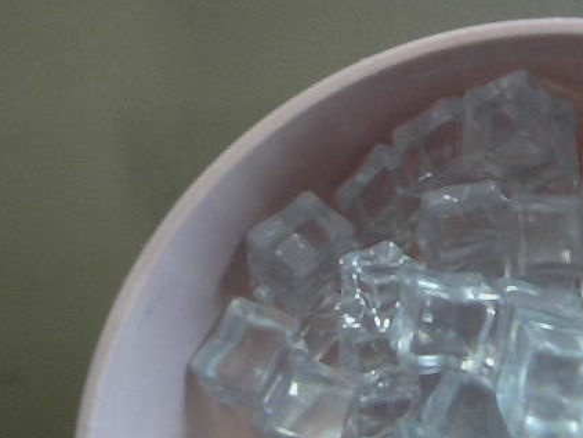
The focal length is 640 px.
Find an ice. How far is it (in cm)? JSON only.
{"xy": [238, 364], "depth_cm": 17.7}
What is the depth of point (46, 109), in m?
0.23
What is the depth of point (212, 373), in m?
0.17
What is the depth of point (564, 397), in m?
0.14
